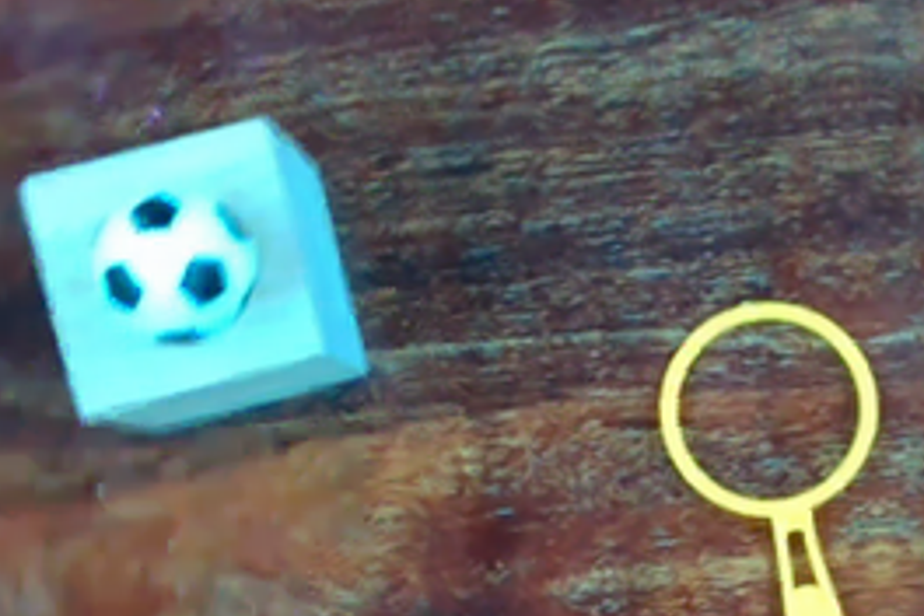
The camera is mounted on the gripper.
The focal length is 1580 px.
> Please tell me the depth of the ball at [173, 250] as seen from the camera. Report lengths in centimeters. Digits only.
36.0
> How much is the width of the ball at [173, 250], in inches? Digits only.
1.5
